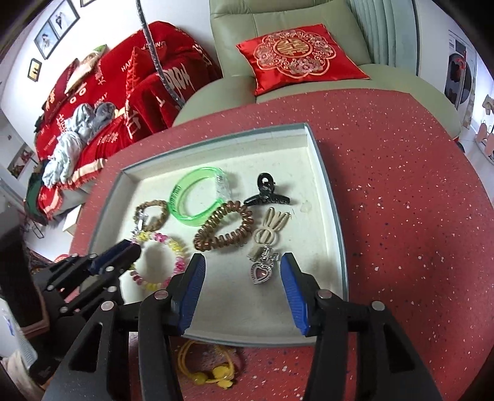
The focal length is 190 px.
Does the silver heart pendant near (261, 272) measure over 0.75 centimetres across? yes
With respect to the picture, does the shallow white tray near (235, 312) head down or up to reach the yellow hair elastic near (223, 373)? down
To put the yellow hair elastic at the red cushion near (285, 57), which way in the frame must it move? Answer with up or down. up
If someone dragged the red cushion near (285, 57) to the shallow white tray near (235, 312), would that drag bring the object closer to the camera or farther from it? closer
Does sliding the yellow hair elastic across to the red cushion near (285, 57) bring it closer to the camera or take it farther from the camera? farther
